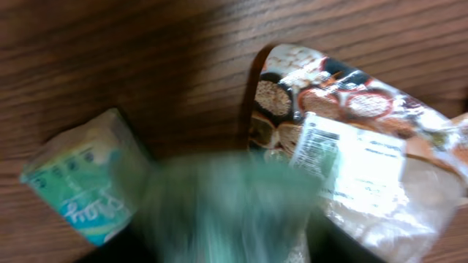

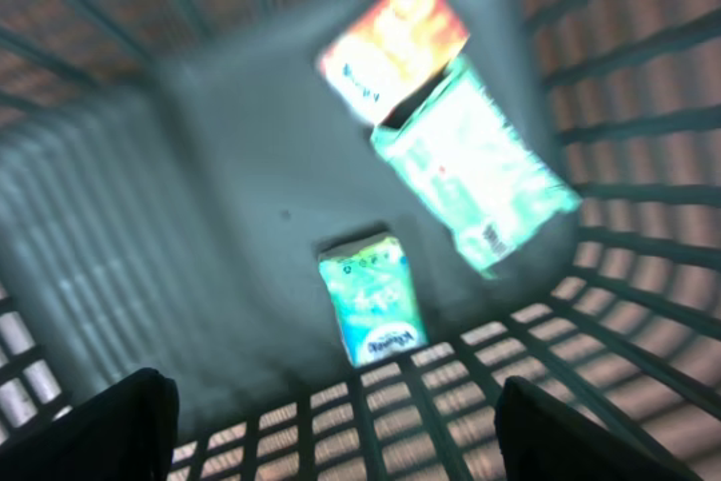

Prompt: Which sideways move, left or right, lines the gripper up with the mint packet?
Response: right

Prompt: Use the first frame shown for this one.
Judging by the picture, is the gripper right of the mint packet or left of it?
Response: right

